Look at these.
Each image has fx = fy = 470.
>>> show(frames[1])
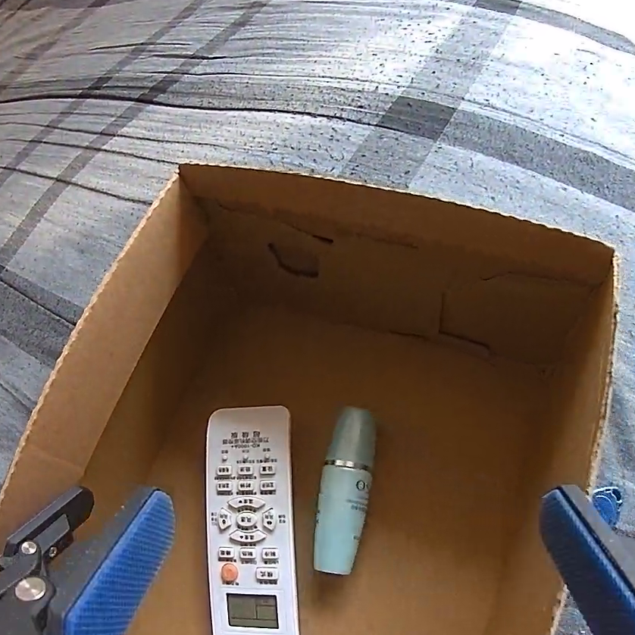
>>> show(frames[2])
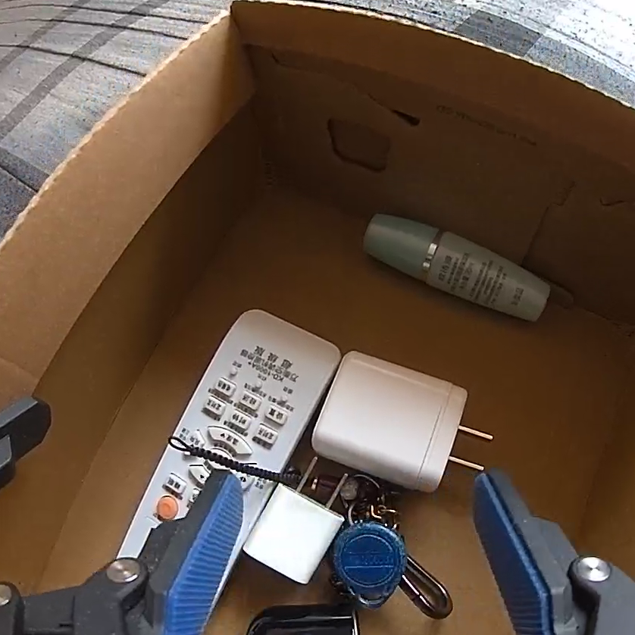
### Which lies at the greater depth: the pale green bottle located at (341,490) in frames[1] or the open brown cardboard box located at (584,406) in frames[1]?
pale green bottle

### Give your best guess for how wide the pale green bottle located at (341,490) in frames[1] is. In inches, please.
1.0

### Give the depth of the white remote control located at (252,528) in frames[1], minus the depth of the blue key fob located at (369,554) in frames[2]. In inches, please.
2.7

